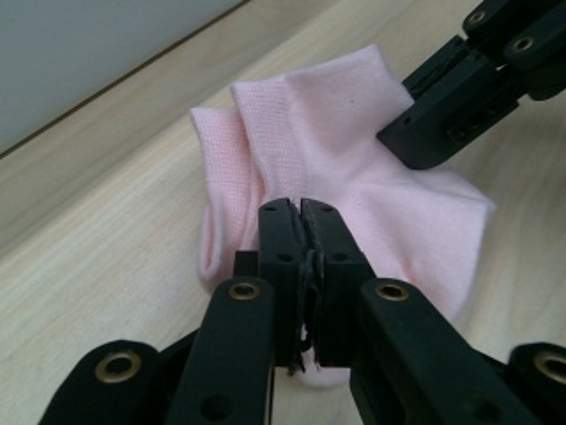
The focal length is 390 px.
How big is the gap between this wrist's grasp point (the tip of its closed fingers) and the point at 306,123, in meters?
0.034

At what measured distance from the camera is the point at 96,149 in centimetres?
16.3

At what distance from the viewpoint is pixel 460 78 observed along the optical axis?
0.128m

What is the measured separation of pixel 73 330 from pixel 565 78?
6.64 inches

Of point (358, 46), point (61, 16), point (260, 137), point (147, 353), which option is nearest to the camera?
point (147, 353)

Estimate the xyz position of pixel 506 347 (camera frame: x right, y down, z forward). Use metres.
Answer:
(0.075, 0.045, 0.132)

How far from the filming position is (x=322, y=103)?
0.115 meters

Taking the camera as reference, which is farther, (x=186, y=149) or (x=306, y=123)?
(x=186, y=149)

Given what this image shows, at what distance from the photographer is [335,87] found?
0.114 m

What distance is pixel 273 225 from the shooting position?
8.2 cm

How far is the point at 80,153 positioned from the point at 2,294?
66 millimetres

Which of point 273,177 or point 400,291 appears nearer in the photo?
point 400,291

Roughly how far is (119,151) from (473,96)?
13.8cm

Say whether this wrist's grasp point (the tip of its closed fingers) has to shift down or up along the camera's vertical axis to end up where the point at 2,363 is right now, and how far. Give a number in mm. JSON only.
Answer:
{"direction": "down", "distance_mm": 38}

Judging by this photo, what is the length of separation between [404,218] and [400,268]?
0.047ft

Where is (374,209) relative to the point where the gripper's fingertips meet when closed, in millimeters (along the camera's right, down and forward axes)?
(24, -8, 4)

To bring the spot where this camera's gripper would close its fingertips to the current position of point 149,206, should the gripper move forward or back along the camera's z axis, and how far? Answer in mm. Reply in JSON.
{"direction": "forward", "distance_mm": 35}

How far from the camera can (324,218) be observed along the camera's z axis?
8.6cm

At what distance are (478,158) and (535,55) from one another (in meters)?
0.075

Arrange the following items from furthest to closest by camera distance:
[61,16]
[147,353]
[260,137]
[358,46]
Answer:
[358,46]
[61,16]
[260,137]
[147,353]

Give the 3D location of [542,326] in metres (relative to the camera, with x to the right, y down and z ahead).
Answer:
(0.090, 0.040, 0.138)

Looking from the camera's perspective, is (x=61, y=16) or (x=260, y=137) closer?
(x=260, y=137)

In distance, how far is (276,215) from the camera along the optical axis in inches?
3.41

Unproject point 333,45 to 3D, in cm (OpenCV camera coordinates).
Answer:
(3.0, -9.9, 22.9)

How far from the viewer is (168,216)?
147 millimetres

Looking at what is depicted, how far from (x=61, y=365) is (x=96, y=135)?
10.0 cm

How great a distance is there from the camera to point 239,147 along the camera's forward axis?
0.104 meters
